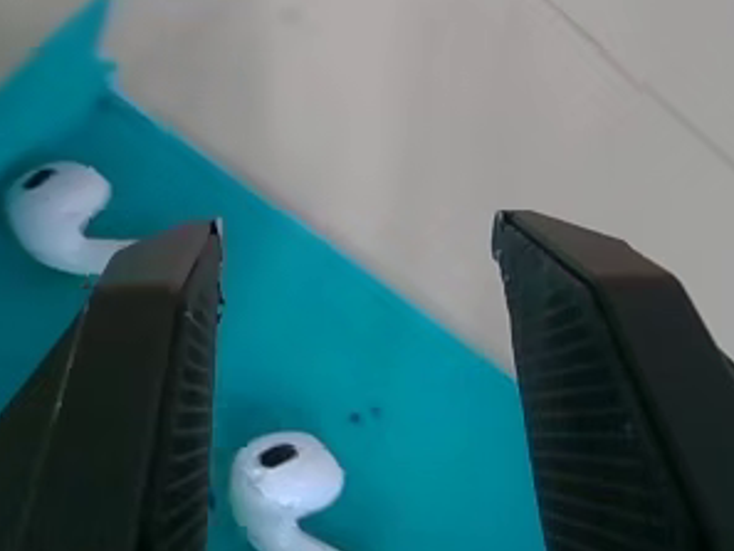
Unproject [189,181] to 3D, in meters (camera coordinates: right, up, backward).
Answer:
(-0.035, 0.019, -0.195)

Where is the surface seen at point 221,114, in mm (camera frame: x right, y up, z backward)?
(-31, 35, -210)

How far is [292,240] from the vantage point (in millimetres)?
198

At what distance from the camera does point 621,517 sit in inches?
2.78

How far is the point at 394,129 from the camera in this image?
22.6 centimetres

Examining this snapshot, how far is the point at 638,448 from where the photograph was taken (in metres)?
0.068

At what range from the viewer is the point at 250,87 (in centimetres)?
21.6

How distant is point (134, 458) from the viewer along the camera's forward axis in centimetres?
6.5

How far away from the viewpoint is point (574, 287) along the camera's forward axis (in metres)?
0.080

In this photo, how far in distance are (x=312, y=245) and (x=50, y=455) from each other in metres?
0.135

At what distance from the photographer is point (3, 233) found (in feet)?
0.571

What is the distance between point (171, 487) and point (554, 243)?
40 millimetres

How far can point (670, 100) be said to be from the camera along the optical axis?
25.9 centimetres

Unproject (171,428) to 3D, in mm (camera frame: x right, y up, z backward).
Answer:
(-13, -10, -69)

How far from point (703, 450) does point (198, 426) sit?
3.6cm
